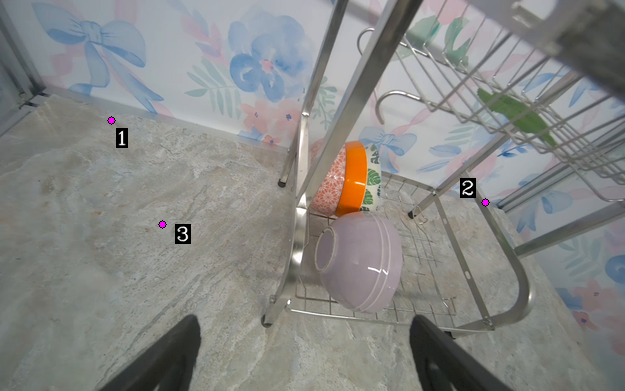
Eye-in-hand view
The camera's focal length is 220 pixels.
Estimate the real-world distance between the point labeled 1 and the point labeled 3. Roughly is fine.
22 cm

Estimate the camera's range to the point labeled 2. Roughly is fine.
35 cm

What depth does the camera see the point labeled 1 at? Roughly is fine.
38 cm

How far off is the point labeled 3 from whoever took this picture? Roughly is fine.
31 cm

